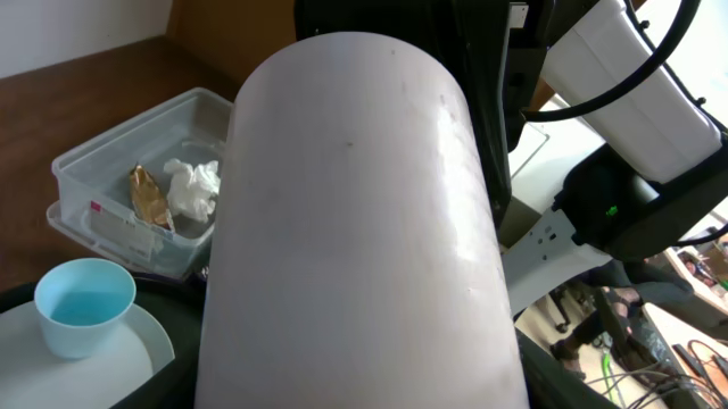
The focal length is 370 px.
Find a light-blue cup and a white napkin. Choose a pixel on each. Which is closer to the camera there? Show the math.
Light-blue cup: pixel (83, 306), depth ≈ 37.7 cm
White napkin: pixel (195, 186), depth ≈ 54.2 cm
Compare the depths: 37.7 < 54.2
Closer: light-blue cup
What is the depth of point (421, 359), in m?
0.062
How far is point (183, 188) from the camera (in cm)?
54.4
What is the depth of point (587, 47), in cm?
23.0
